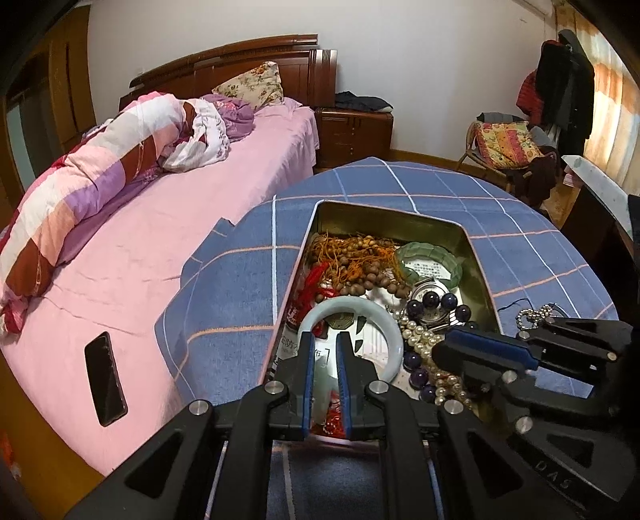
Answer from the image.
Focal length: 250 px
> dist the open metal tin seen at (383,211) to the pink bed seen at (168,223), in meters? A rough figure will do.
~0.53 meters.
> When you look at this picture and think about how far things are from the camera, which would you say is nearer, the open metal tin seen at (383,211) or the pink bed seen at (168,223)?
The open metal tin.
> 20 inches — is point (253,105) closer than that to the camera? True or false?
False.
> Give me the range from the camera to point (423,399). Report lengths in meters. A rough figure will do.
~0.14 meters.
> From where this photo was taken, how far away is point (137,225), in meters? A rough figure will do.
~0.52 meters.
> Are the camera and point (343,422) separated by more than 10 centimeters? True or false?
False.
